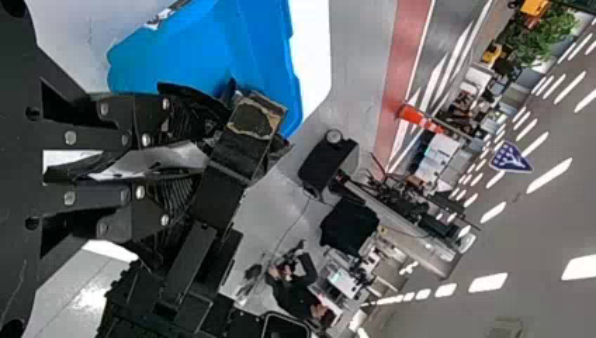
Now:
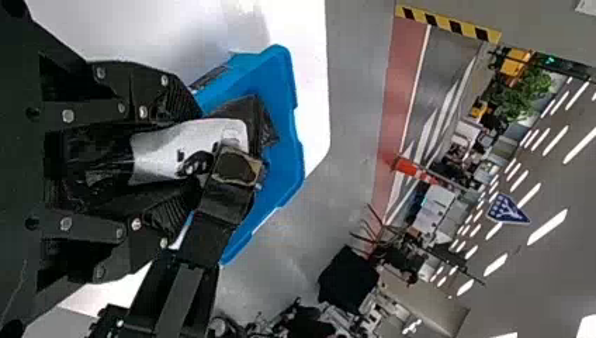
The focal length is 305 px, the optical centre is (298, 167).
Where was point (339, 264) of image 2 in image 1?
[341, 209]
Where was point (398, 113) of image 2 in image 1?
[406, 58]
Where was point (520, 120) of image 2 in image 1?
[535, 66]
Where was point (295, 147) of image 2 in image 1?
[292, 82]
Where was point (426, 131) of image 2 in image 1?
[434, 78]
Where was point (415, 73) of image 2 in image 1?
[426, 14]
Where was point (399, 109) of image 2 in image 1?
[408, 53]
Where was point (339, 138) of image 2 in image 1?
[343, 85]
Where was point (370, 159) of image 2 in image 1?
[374, 107]
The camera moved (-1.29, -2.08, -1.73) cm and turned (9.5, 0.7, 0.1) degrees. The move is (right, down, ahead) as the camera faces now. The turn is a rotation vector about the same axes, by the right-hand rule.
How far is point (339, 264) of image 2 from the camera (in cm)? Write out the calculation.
Same point in image 1: (341, 209)
Lens distortion: small
With the camera's turn undone = (341, 209) rotated by (-9.5, -0.7, -0.1) degrees = (339, 262)
Shift in y = 262 - 264 = -2 px, too small to triangulate
Estimated depth ≈ 463.0 cm
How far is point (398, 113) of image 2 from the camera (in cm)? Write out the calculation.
Same point in image 1: (406, 58)
Lens distortion: small
With the camera's turn undone = (406, 58) rotated by (-9.5, -0.7, -0.1) degrees = (397, 112)
Shift in x = 397 - 398 = -1 px, too small to triangulate
Estimated depth ≈ 386.9 cm
